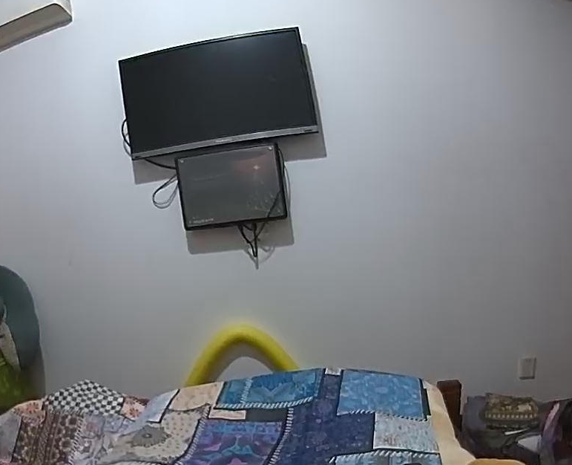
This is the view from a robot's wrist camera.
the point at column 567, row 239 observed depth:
179 cm
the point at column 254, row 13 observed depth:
179 cm
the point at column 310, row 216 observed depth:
180 cm
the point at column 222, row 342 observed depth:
178 cm
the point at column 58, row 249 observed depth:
181 cm
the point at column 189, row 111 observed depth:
173 cm
